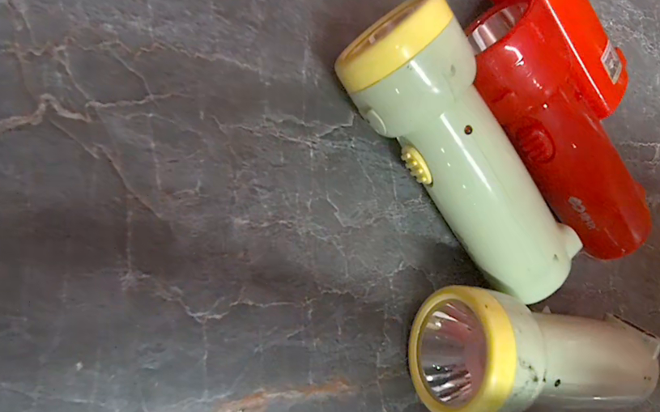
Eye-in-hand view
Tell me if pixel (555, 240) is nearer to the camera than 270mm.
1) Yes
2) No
1
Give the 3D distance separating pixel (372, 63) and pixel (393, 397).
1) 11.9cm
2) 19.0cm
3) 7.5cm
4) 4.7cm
1
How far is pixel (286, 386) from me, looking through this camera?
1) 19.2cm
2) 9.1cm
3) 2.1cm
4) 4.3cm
1
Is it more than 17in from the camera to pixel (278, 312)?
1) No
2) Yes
1
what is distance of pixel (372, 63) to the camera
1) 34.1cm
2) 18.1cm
2
